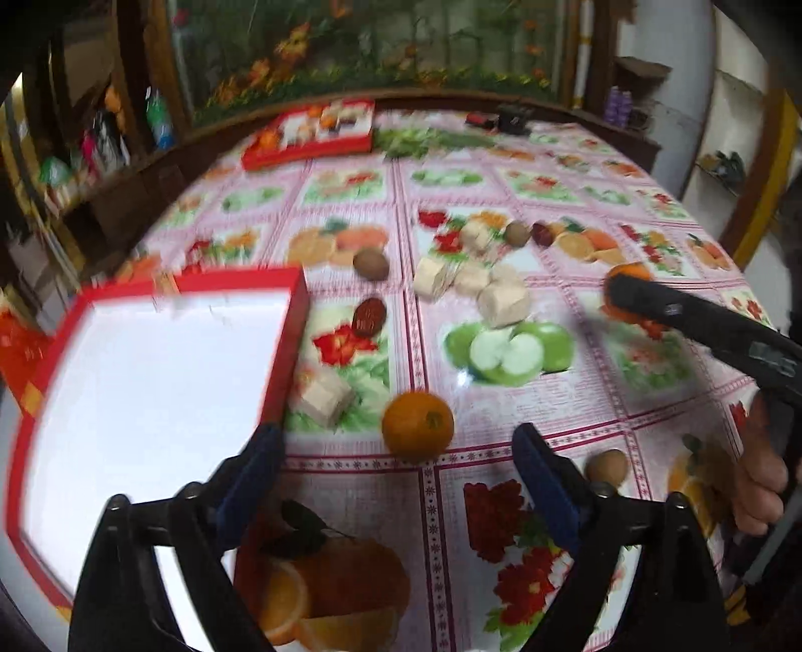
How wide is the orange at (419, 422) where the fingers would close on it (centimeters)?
3.2 cm.

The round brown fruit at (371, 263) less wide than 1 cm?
No.

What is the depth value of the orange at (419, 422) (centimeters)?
12.6 cm.

